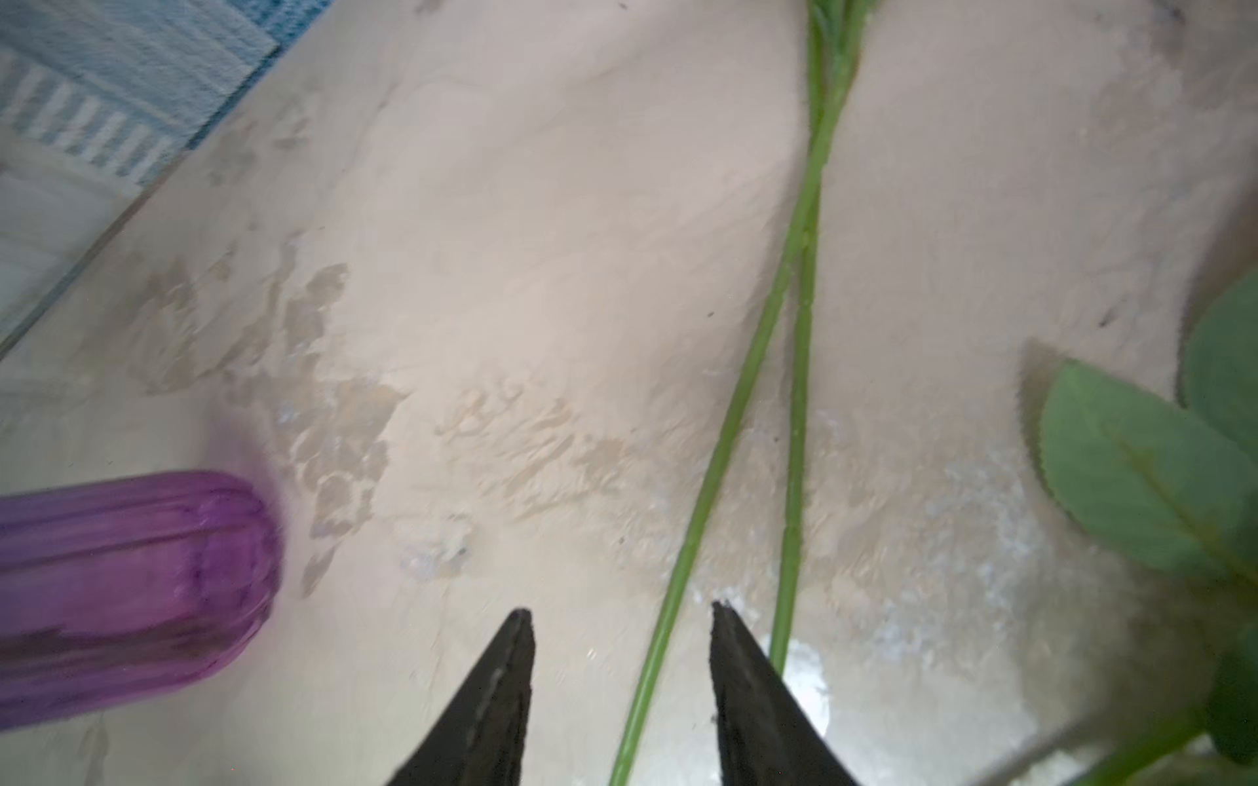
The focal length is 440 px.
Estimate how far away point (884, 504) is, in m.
0.137
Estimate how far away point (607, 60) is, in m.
0.199
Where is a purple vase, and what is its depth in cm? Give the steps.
Pixel: (137, 563)
Edges: (117, 481), (148, 694)
Apparent span = √((148 − 117)² + (694 − 481)²) = 215 px
Real span ≈ 9.5 cm
Distance = focal length × real span ÷ apparent span = 440 × 9.5 ÷ 215 = 19.4 cm
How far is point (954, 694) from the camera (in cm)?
12.5
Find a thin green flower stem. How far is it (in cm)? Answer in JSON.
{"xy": [819, 151], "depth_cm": 15.4}
